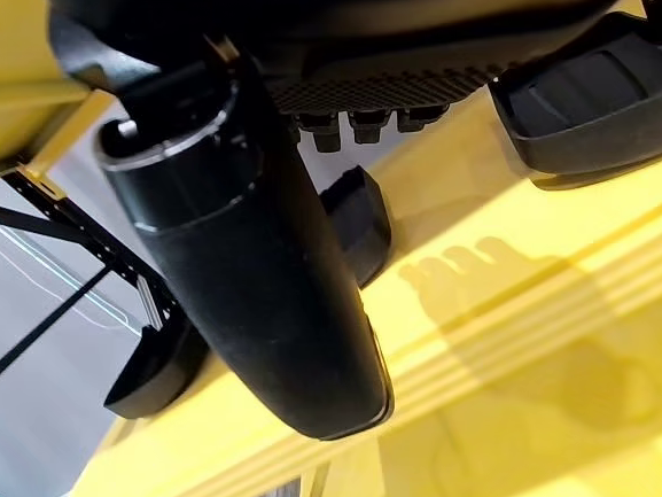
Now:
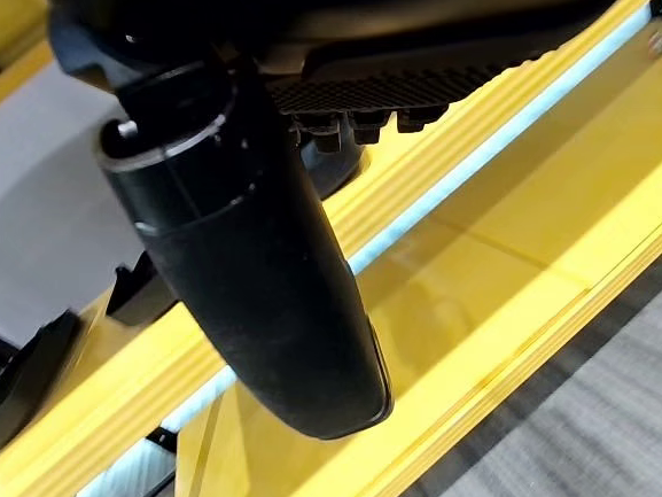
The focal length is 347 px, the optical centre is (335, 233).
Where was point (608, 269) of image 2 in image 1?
out of view
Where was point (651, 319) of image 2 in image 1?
out of view
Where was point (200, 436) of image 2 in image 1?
hidden
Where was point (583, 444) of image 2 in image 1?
out of view
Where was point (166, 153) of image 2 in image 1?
on the gripper
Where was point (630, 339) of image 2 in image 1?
out of view
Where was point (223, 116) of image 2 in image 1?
on the gripper
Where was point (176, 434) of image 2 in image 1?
hidden
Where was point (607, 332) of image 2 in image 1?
out of view
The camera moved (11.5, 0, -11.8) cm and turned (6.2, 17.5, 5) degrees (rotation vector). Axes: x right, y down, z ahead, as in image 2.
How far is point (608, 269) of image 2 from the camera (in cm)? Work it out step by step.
Match in image 1: out of view, so can't triangulate
Depth by eye ≈ 56.0 cm
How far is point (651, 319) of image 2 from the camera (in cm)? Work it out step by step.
Match in image 1: out of view, so can't triangulate
Depth by eye ≈ 64.3 cm
